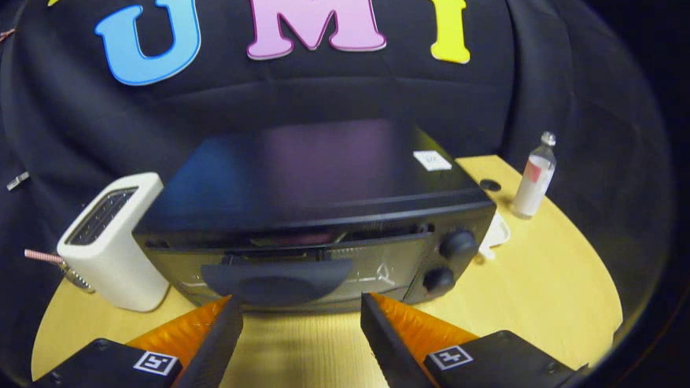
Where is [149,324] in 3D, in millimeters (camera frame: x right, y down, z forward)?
(-268, 220, 242)

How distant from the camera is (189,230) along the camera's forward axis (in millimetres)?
164

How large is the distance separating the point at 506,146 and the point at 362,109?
66.9 cm

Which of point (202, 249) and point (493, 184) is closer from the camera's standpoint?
point (202, 249)

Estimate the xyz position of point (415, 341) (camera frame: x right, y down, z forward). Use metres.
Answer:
(0.034, 0.071, 0.091)

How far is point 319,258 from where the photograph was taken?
0.186 meters

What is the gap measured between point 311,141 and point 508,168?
558mm

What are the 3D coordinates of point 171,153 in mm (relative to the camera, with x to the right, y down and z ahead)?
(-500, -143, 620)

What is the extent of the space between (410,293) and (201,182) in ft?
0.837

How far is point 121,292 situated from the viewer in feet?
0.694

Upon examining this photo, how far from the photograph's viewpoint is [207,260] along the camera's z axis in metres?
0.177

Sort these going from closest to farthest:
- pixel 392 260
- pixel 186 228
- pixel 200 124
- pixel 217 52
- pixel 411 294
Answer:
pixel 186 228 → pixel 392 260 → pixel 411 294 → pixel 217 52 → pixel 200 124

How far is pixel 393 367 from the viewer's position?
85 millimetres

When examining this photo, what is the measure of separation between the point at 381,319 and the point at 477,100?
95.2 centimetres

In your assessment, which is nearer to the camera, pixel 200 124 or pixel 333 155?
pixel 333 155

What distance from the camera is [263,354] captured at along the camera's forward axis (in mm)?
234

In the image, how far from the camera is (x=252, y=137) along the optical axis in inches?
12.88

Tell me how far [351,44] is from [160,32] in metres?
0.521

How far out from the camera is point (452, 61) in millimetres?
688

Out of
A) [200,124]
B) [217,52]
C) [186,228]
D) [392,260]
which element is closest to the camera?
[186,228]

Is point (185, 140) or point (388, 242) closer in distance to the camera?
point (388, 242)

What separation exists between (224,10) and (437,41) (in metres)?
0.624

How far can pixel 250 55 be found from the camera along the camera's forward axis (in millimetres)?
543
